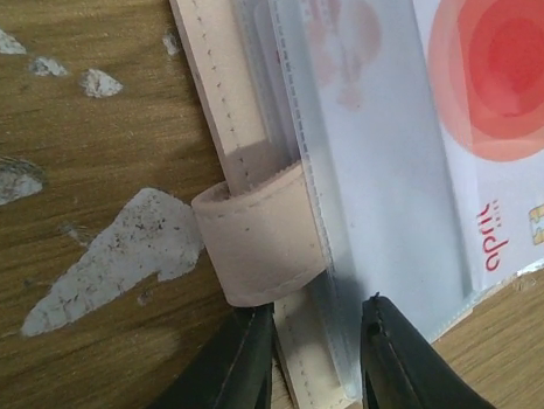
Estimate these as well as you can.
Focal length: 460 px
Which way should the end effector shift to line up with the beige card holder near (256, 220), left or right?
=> Left.
